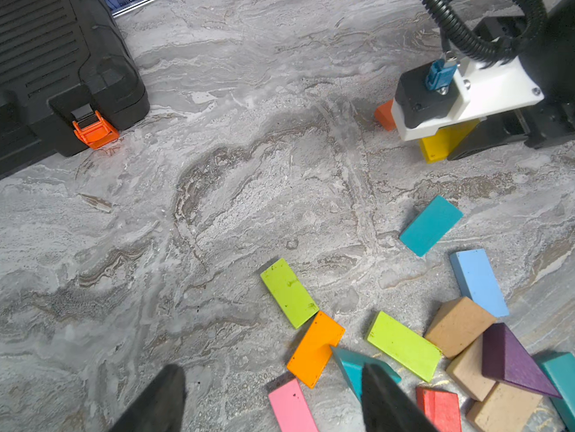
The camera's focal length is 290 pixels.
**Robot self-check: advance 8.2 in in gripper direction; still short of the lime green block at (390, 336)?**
Nope

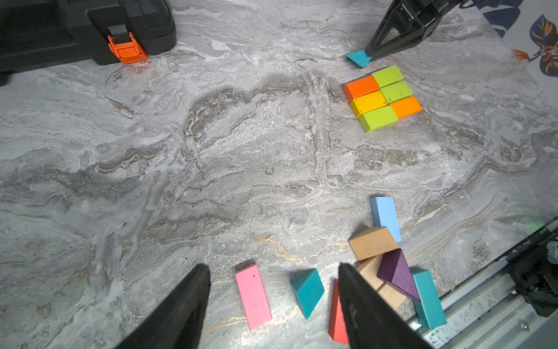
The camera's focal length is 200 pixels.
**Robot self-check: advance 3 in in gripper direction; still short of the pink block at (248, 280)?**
Yep

